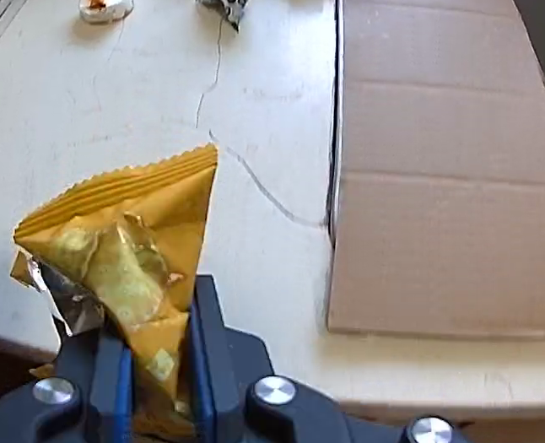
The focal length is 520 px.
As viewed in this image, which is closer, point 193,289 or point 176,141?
point 193,289

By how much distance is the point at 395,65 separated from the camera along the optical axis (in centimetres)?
36.6

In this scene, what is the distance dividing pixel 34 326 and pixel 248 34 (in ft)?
0.921

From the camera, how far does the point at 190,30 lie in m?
0.415

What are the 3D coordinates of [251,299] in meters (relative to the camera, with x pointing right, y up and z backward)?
(-0.011, -0.043, -0.289)

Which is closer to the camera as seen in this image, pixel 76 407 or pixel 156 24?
pixel 76 407

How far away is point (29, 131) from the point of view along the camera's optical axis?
36.5 cm

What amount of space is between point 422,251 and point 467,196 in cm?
5.0

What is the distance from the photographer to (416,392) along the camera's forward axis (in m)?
0.256

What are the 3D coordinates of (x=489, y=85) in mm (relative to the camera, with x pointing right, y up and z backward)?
(165, 93, -352)

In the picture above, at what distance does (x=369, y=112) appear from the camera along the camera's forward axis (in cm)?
34.4

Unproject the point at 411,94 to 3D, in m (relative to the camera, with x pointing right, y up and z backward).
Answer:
(0.101, 0.086, -0.351)

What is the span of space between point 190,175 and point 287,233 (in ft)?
0.661

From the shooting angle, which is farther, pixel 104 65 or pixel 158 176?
pixel 104 65

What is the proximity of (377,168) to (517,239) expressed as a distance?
0.327 ft

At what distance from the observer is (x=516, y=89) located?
350 mm

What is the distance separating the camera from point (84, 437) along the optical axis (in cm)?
7.2

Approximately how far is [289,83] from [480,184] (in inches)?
6.21

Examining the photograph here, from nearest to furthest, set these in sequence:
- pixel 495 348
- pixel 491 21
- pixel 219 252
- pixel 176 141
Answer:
1. pixel 495 348
2. pixel 219 252
3. pixel 176 141
4. pixel 491 21

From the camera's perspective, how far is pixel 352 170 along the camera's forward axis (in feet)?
1.048

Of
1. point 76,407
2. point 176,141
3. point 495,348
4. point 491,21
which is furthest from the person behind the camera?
point 491,21

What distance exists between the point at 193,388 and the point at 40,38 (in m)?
0.444

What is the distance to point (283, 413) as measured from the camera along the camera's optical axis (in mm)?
76
